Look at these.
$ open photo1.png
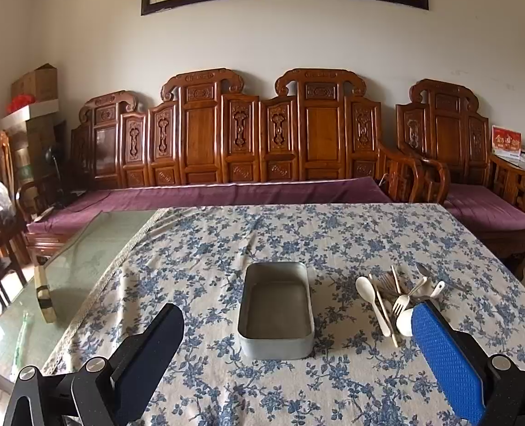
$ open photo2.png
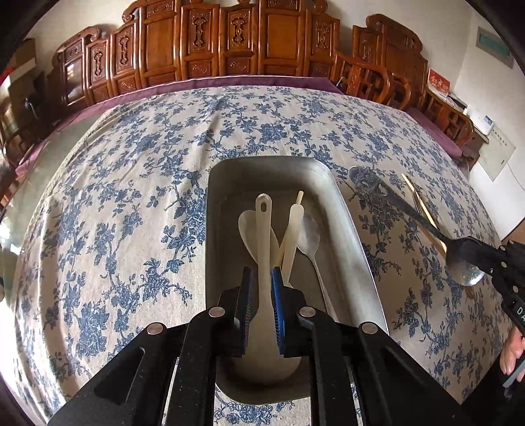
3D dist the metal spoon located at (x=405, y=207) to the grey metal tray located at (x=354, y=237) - 17.4 centimetres
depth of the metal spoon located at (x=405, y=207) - 24.9 centimetres
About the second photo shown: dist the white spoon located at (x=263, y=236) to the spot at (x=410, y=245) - 19.7 centimetres
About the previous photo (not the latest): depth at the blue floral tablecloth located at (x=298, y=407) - 32.4 centimetres
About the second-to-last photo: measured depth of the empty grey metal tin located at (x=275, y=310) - 51.7 centimetres
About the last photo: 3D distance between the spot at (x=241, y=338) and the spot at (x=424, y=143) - 64.6 centimetres
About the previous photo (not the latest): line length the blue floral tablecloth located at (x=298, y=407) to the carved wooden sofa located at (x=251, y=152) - 140.3 centimetres
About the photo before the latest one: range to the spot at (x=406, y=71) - 139.0 centimetres
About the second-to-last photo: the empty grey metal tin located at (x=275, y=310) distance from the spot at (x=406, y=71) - 160.0 centimetres
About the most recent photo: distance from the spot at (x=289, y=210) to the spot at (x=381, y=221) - 12.7 centimetres
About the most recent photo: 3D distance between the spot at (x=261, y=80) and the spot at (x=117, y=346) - 109.1 centimetres
